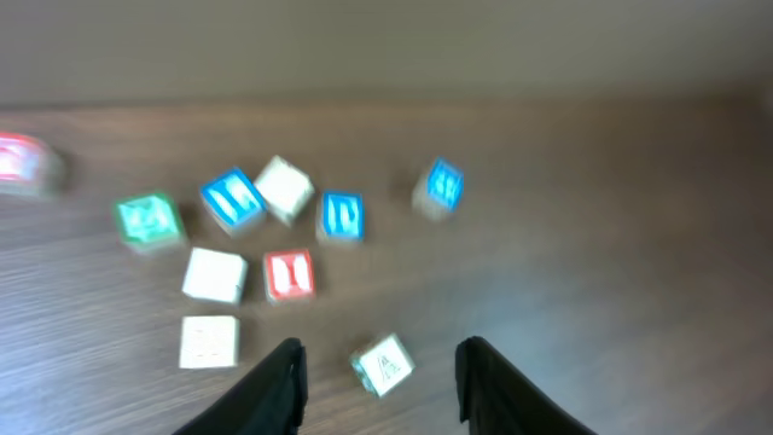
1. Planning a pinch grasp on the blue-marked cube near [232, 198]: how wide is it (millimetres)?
33 mm or so.
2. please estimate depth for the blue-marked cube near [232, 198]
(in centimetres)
Somewhere near 27.3 cm.
